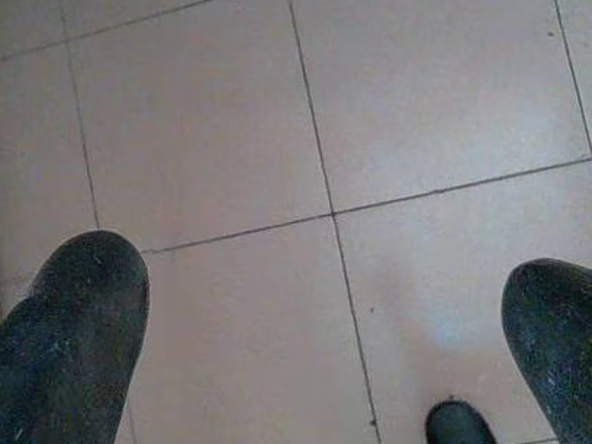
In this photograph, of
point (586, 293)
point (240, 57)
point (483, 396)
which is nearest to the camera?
point (586, 293)

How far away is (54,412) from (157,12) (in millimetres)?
770

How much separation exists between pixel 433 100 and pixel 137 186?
0.381 meters

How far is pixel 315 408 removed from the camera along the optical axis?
67.7 cm

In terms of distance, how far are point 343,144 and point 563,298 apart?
62.2 cm

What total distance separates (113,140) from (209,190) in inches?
5.94

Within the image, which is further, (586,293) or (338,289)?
(338,289)

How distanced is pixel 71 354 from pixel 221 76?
0.695 m

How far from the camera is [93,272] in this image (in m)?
0.085

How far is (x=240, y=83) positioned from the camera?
28.58 inches

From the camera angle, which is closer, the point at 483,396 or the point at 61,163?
the point at 483,396

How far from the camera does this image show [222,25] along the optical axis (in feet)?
2.418

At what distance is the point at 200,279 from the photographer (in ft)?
2.349

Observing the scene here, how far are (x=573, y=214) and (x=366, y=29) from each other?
1.056ft

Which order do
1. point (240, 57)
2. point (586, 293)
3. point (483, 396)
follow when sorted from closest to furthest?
point (586, 293) < point (483, 396) < point (240, 57)

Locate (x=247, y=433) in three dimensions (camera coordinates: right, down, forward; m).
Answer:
(-0.059, 0.256, 0.692)

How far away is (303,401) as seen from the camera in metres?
0.680

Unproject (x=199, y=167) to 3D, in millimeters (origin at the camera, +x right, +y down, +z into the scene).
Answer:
(-121, -67, 727)

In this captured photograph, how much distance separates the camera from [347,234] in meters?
0.688

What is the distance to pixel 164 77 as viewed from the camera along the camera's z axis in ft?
2.459

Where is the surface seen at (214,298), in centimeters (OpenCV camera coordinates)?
(-10.1, 9.4, 71.1)

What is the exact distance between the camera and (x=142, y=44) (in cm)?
76.1
